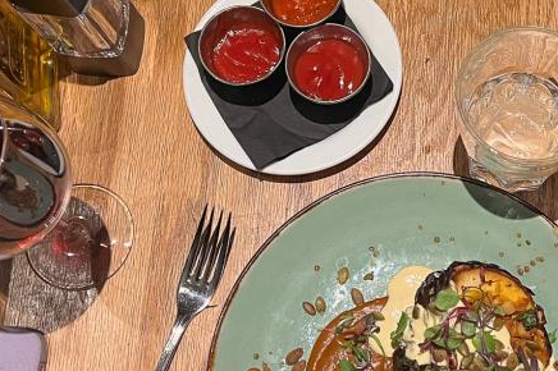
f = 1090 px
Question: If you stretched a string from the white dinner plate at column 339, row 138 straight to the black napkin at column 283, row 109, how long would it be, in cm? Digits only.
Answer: 4.2

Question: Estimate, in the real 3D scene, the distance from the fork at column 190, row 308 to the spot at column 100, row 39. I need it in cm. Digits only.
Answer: 18.4

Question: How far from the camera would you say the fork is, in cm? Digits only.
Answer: 67.7

